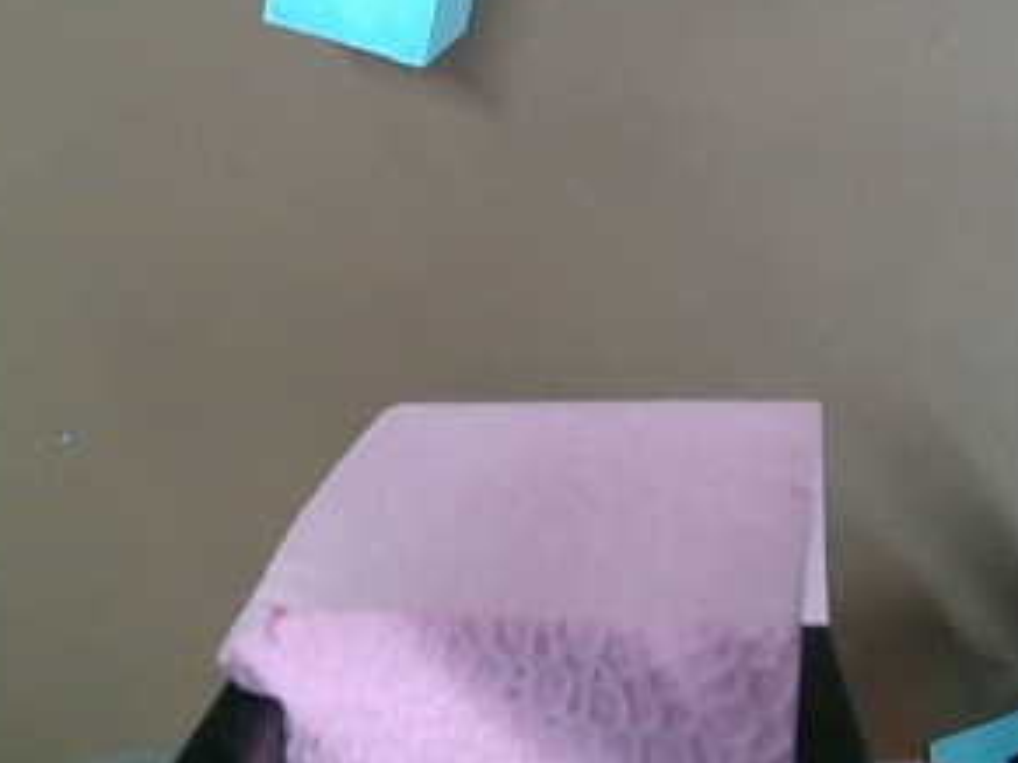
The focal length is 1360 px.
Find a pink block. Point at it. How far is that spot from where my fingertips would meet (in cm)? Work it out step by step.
Where the fingertips would meet: at (548, 734), depth ~ 16.4 cm
Pink block: at (526, 624), depth ~ 13.1 cm
Forward = object depth - fingertip depth = 13.1 - 16.4 = -3.3 cm
Right of the fingertips ~ 0.0 cm
Down from the fingertips ~ -2.3 cm
Straight-line distance = sqrt(forward**2 + right**2 + down**2) = sqrt((-3.3)**2 + 0.0**2 + (-2.3)**2) = 4.0 cm
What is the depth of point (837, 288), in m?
0.536
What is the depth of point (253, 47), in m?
0.533
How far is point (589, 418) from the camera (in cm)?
17.8
